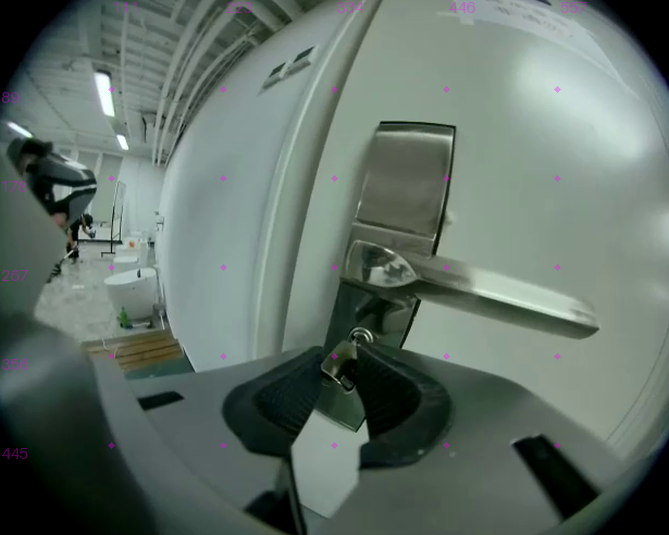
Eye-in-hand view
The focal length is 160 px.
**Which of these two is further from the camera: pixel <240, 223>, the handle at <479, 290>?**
pixel <240, 223>

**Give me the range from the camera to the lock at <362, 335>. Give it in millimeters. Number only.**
134

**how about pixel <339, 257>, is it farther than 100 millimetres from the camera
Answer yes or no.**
Yes

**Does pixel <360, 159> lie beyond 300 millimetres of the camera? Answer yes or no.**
No

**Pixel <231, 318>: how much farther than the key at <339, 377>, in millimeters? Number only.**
239

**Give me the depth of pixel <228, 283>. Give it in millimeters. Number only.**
338

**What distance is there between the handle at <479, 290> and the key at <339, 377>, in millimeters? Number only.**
117

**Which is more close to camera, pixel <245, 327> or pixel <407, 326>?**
pixel <407, 326>

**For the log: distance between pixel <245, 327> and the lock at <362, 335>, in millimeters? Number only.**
272

